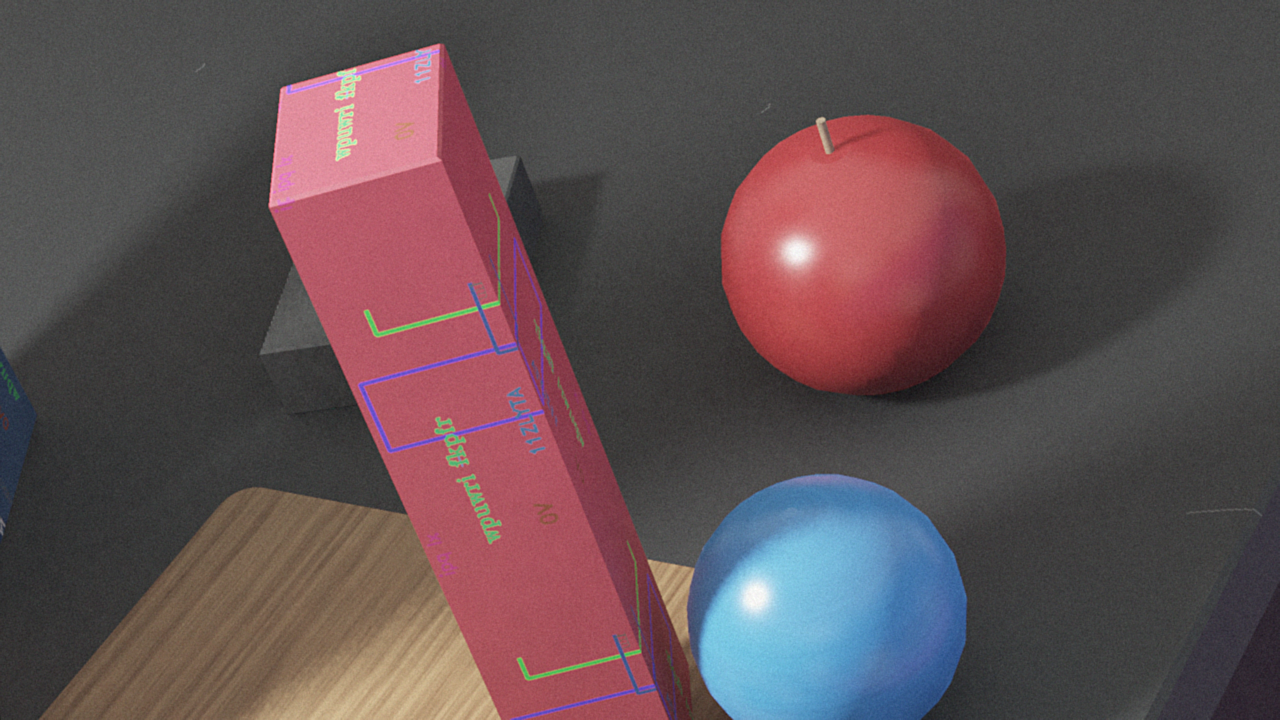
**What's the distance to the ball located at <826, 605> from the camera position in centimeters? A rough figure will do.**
The ball located at <826, 605> is at a depth of 70 cm.

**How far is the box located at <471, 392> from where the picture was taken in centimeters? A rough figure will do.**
The picture puts the box located at <471, 392> at a depth of 67 cm.

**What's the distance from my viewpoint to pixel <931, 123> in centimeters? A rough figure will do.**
Measured from the camera, pixel <931, 123> is 95 cm away.

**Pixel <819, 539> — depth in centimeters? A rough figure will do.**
Looking through the camera, pixel <819, 539> is about 71 cm away.

